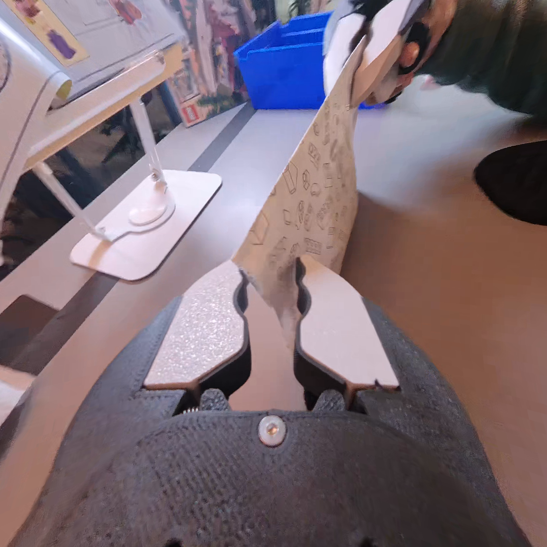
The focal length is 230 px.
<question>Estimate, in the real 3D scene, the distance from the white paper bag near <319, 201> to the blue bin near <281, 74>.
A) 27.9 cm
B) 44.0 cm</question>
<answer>B)</answer>
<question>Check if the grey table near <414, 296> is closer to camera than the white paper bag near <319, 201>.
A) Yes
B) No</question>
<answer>B)</answer>
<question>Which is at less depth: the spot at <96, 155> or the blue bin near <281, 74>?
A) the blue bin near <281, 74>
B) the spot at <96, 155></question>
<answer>A)</answer>
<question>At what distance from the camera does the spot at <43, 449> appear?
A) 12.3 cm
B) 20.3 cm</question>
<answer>B)</answer>
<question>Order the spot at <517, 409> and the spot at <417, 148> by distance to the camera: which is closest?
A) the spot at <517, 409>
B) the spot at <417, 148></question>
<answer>A)</answer>
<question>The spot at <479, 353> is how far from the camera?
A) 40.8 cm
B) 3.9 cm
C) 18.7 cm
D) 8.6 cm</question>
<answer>C)</answer>
